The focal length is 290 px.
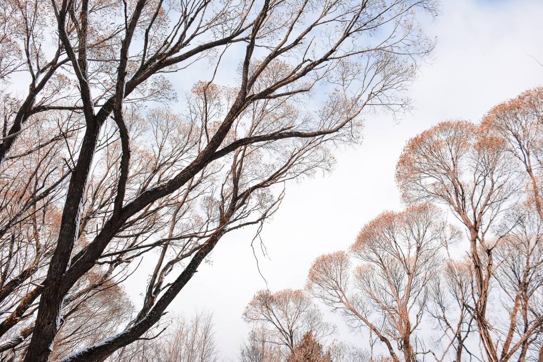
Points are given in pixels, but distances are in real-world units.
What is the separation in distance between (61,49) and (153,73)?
1728mm

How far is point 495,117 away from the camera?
827cm

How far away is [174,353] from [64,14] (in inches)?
505

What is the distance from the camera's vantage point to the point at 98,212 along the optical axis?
12.8 feet

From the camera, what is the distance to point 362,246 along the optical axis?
1270 centimetres

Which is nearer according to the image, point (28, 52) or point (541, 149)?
point (28, 52)

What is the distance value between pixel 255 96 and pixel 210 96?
230 centimetres

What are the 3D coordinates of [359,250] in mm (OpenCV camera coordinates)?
(3868, 3066, 12789)

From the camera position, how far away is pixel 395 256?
1116cm

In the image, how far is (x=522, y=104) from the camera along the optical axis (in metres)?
7.82

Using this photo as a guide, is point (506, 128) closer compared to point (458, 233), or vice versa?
point (506, 128)

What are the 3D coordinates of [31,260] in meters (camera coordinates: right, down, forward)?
(-2.87, 0.96, 3.47)

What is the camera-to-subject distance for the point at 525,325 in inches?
257

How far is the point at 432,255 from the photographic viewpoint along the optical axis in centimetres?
1076

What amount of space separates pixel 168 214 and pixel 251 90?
2.35 m

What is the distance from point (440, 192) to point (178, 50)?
8.55 meters

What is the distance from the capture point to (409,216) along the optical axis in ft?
38.1

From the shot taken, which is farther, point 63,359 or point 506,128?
point 506,128

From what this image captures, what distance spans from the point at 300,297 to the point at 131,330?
1563 cm

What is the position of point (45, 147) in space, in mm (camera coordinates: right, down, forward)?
(-3173, -466, 4078)

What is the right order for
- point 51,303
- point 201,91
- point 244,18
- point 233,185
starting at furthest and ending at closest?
point 201,91, point 233,185, point 244,18, point 51,303

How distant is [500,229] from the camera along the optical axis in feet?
26.1

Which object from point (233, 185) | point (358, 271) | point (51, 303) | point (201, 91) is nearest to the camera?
point (51, 303)
